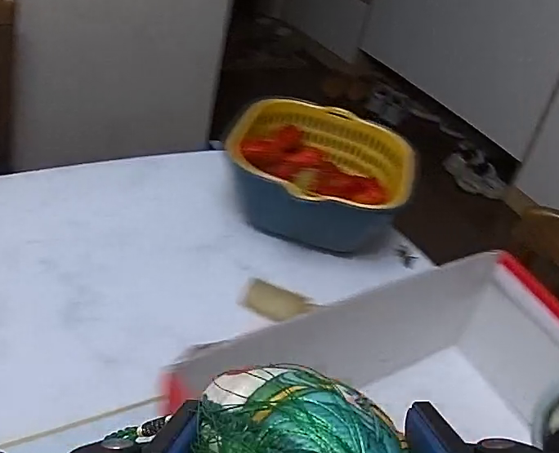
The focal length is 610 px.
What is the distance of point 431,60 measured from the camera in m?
2.396

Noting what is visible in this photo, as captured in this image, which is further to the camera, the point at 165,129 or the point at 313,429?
the point at 165,129

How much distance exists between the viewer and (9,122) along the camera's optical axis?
44.03 inches

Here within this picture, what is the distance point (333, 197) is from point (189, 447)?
45.0 centimetres

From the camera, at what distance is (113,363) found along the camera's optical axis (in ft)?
1.400

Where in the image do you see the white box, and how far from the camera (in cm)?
[395,324], 41.9 cm

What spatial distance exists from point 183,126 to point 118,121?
180 mm

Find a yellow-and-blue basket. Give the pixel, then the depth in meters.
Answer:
[322,174], 0.579 meters

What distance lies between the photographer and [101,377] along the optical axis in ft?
1.360

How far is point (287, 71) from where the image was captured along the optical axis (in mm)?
2812

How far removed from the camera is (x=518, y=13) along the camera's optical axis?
78.59 inches

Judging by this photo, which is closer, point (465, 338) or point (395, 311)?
point (395, 311)

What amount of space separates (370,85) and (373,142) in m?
2.149

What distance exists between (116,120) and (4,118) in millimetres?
318

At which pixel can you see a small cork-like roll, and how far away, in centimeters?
(278,297), 50.2 centimeters

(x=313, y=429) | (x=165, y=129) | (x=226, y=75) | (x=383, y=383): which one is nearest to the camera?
(x=313, y=429)

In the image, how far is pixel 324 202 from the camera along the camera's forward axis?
1.676 ft

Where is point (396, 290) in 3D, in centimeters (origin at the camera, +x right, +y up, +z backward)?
(7.7, -4.2, -39.5)

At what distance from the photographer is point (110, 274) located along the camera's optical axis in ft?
1.634

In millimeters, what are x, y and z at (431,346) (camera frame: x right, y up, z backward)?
(122, -96, -478)
